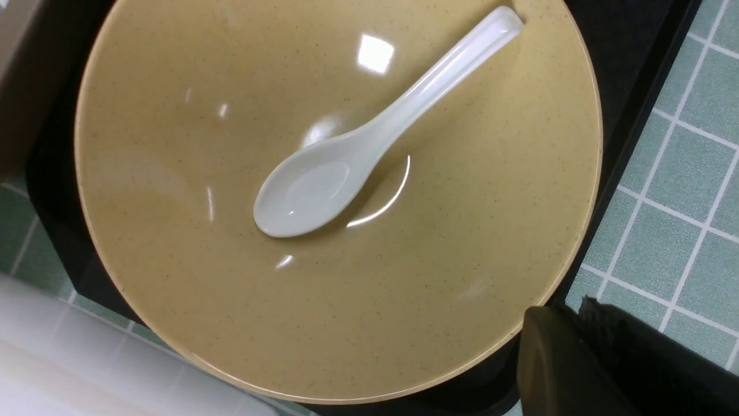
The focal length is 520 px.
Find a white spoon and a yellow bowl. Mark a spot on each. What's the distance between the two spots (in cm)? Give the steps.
White spoon: pixel (369, 139), depth ≈ 26.8 cm
Yellow bowl: pixel (172, 173), depth ≈ 26.1 cm
Difference across the image ≈ 10.0 cm
Depth difference = 26.8 − 26.1 = 0.7 cm
Distance = √(difference across the image² + depth difference²) = √(10.0² + 0.7²) = 10.0 cm
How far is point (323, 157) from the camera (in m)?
0.276
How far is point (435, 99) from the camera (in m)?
0.250
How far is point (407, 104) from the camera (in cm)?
25.5
